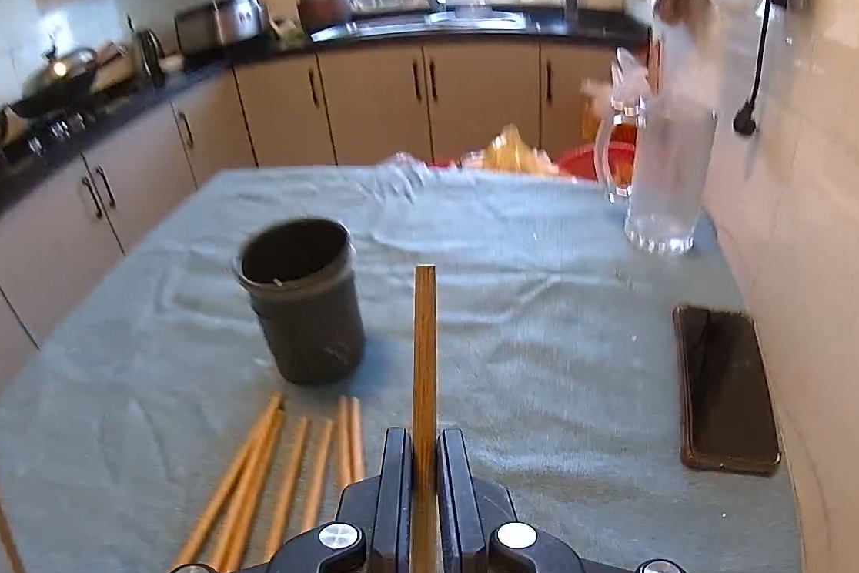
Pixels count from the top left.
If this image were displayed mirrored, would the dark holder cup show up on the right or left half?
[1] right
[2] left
1
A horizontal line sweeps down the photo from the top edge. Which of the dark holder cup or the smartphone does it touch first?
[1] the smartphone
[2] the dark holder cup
2
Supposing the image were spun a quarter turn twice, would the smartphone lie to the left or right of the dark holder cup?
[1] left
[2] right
1
